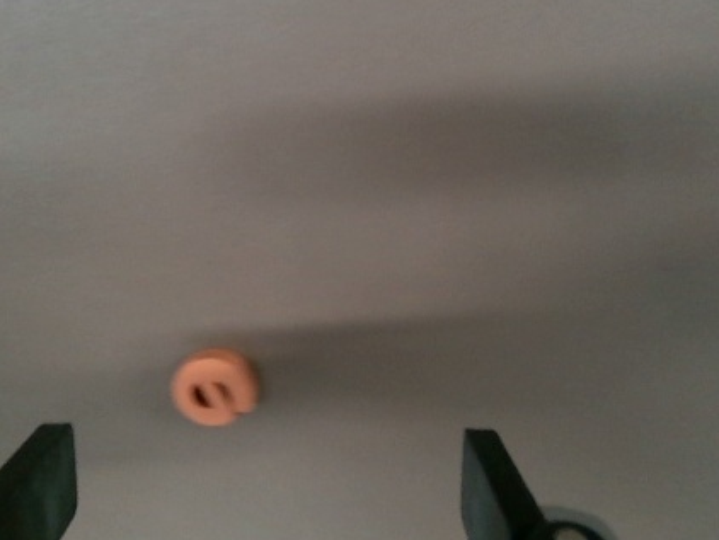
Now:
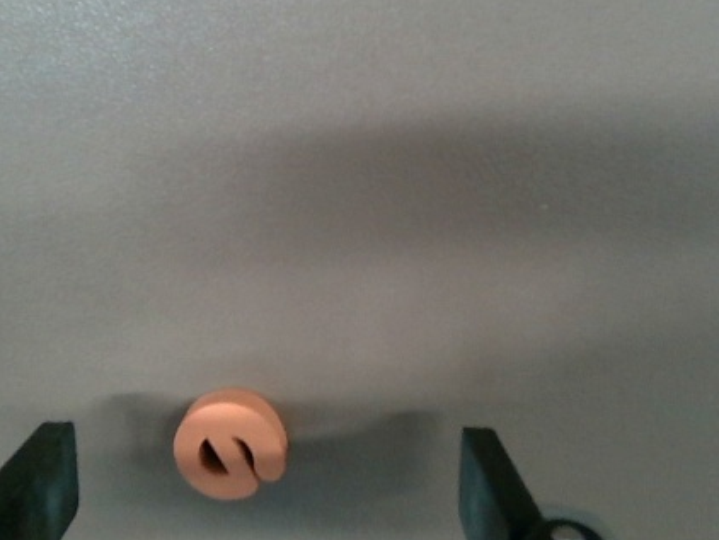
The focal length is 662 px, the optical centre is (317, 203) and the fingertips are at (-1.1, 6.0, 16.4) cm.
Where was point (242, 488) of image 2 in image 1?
[224, 417]
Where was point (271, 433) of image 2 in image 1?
[247, 380]
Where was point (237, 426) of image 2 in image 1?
[219, 375]
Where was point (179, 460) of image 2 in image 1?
[176, 398]
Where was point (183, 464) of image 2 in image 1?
[179, 400]
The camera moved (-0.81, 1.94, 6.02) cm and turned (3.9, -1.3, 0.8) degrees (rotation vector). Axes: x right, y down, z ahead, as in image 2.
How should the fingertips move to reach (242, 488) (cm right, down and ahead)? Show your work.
Match in image 1: (224, 417)
Lens distortion: small
With the camera's turn undone = (224, 417) rotated by (-3.9, 1.3, -0.8) degrees = (241, 468)
Disparity in y = 468 - 488 = -20 px
Pixels from centre = 468 - 203 = 265 px
Depth = (focal length * move down - pixels from centre * move ahead) / disparity = (662 * 1.94 - 265 * 6.02) / (-20) = (1284.28 - 1595.3) / (-20) = -311.02 / (-20) = 15.6 cm
Right of the camera = (x - centre x) * depth / focal length = (242 - 317) * 15.6 / 662 = -1.8 cm
Down from the camera = (y - centre y) * depth / focal length = (488 - 203) * 15.6 / 662 = 6.7 cm
From the fingertips = (right, down, depth) - fingertips = (-1.8, 6.7, 15.6) - (-1.1, 6.0, 16.4) = (-0.7, 0.7, -0.8) cm
Between the fingers? yes
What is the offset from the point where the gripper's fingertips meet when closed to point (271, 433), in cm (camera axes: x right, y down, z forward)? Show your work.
Match in image 1: (247, 380)
Lens distortion: small, but there's too little parallax to triangulate reliably
Depth ~ 15.5 cm
Right of the camera = (x - centre x) * depth / focal length = (271 - 317) * 15.5 / 662 = -1.1 cm
Down from the camera = (y - centre y) * depth / focal length = (433 - 203) * 15.5 / 662 = 5.4 cm
From the fingertips = (right, down, depth) - fingertips = (-1.1, 5.4, 15.5) - (-1.1, 6.0, 16.4) = (0.0, -0.6, -0.9) cm
Between the fingers? yes
